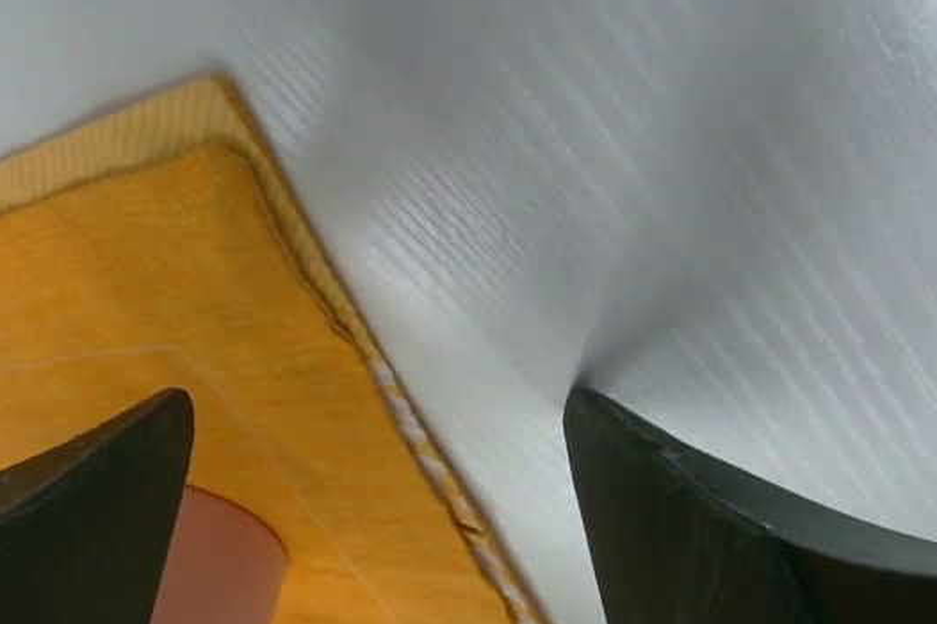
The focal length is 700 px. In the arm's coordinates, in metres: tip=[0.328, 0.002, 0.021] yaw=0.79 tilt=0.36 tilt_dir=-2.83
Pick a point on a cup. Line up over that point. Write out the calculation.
Cup: at (209, 619)
Where the gripper would land: (389, 375)
Gap right in the image ≈ -0.042 m
Gap up in the image ≈ -0.081 m
Image right, in the arm's axes = (cos(yaw), sin(yaw)) = (cos(0.79), sin(0.79)) = (0.704, 0.710)
Image up, in the arm's axes = (-sin(yaw), cos(yaw)) = (-0.710, 0.704)
Move = gap right × image right + gap up × image up = -0.042 × (0.704, 0.710) + (-0.081) × (-0.710, 0.704) = (0.028, -0.087) m
Goal = tip + move = (0.328, 0.002) + (0.028, -0.087) = (0.356, -0.085) m
Length of the move = √(0.028² + (-0.087)²) = 0.091 m
Lined up before moving (within 0.02 m)? 0.091 ≥ 0.02, so no
